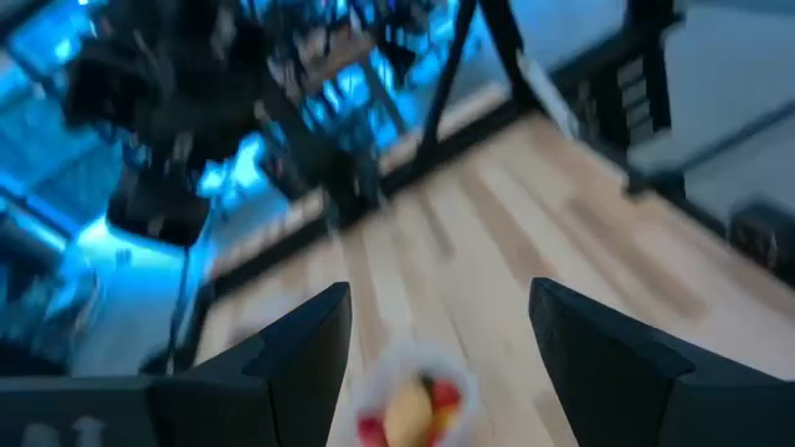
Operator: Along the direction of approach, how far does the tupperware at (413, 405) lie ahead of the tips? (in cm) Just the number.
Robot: 19.4
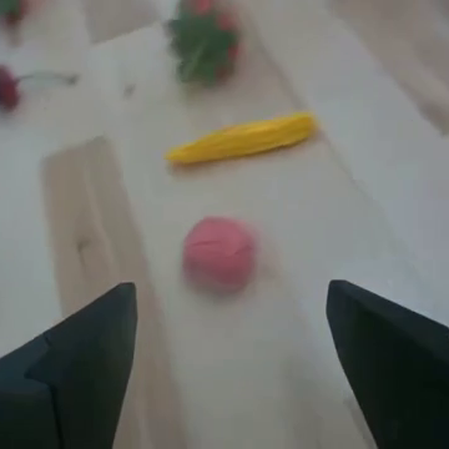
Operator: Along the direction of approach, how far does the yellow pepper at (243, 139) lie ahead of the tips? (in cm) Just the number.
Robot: 8.7
